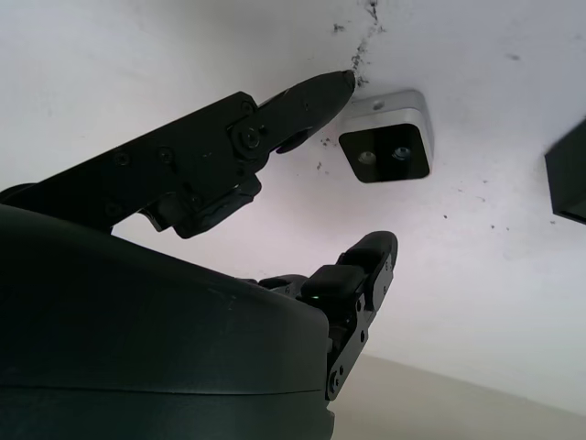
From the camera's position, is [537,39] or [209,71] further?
[209,71]

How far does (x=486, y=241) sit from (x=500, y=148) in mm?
99

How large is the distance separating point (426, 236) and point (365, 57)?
15.7 cm

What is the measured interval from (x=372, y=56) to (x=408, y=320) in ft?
1.22

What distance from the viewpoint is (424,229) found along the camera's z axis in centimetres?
26.9

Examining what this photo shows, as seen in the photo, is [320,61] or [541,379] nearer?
[320,61]

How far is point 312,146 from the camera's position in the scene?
0.22 m

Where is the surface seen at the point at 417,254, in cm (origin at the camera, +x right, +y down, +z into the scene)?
(9.9, 2.8, 30.5)

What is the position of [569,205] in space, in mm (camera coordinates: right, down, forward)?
(116, -7, 154)

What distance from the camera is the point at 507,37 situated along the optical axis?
0.452ft

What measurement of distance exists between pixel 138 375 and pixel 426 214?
22.9cm

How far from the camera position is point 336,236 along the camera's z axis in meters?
0.31

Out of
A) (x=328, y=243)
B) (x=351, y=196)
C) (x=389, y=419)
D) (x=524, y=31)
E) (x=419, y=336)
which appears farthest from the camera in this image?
(x=389, y=419)

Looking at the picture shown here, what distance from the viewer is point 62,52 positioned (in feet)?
0.69

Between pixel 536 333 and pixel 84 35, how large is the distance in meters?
0.47

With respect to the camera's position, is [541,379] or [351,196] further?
[541,379]

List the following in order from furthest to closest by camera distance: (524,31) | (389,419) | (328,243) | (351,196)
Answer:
1. (389,419)
2. (328,243)
3. (351,196)
4. (524,31)

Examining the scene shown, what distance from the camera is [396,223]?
0.895ft

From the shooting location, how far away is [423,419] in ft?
2.81

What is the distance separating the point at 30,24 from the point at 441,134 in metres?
0.23

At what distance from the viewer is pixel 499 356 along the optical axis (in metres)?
0.48

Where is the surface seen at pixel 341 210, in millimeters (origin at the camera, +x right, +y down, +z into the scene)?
(31, -8, 278)

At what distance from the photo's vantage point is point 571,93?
149 millimetres
